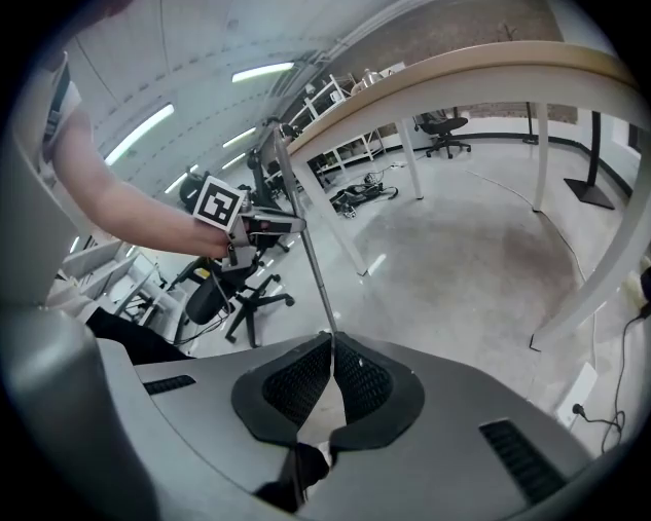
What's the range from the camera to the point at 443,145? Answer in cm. Close to 154 cm.
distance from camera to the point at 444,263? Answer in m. Depth: 0.64 m.
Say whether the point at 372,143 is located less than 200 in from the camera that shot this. yes
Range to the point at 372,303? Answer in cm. The depth is 71 cm.
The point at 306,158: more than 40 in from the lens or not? no
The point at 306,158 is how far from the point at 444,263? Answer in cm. They're about 75 cm apart.
